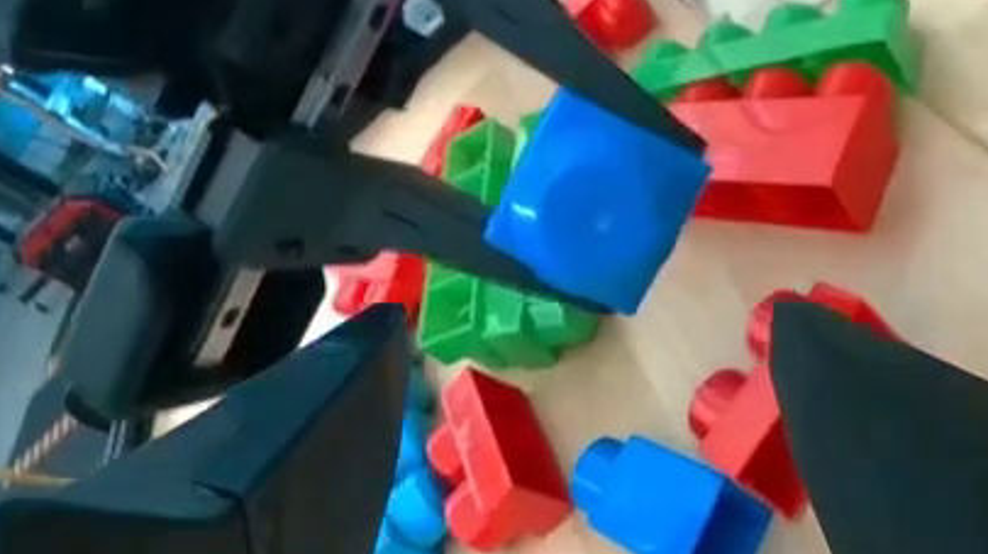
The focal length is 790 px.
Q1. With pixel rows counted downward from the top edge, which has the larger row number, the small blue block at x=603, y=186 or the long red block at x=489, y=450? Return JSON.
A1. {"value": "the long red block"}

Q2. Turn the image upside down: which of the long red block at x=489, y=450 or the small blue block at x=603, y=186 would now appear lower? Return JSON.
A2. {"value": "the small blue block"}

